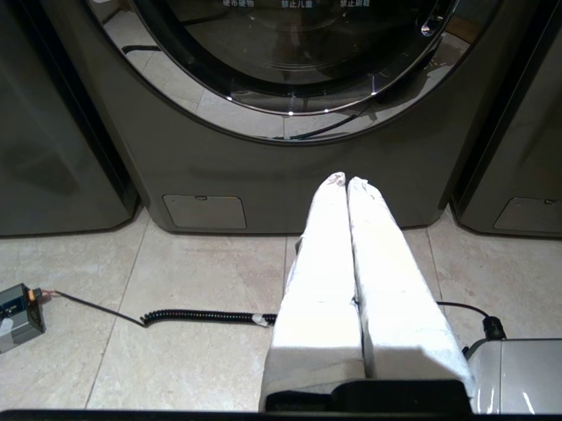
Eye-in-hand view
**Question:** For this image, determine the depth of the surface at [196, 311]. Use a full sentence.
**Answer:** The surface at [196, 311] sits 78.2 centimetres from the camera.

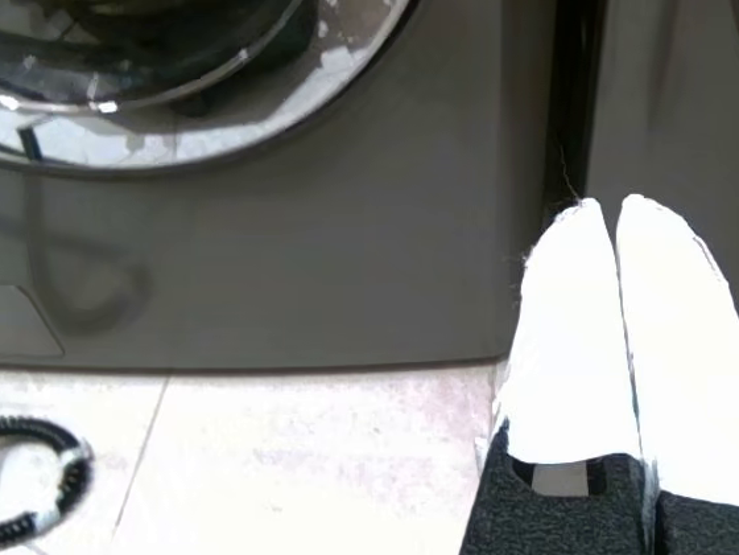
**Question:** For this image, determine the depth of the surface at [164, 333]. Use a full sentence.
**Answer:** The surface at [164, 333] sits 87.3 centimetres from the camera.

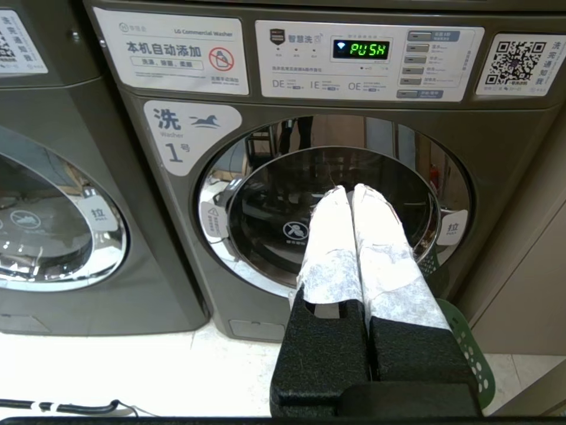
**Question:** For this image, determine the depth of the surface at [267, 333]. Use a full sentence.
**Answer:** The surface at [267, 333] sits 114.7 centimetres from the camera.

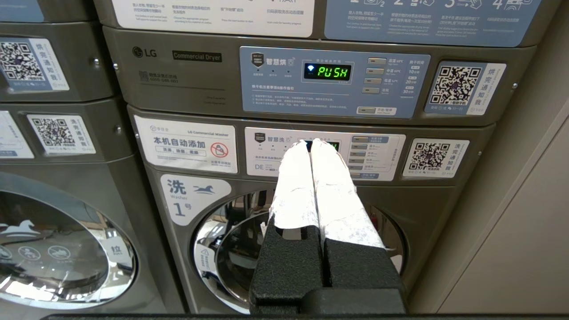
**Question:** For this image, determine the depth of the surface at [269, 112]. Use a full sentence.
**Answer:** The surface at [269, 112] sits 48.2 centimetres from the camera.

